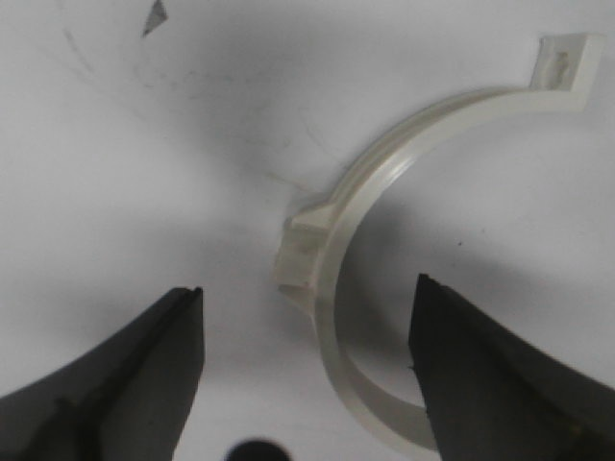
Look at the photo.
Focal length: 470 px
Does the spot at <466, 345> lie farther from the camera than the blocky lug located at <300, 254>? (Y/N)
N
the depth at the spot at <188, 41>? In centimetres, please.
about 13.5 centimetres
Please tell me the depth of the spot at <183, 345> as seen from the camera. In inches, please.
about 4.1 inches
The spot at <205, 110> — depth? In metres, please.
about 0.140 metres
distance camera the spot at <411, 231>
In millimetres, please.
about 157 millimetres
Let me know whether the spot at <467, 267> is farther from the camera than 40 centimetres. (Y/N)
N
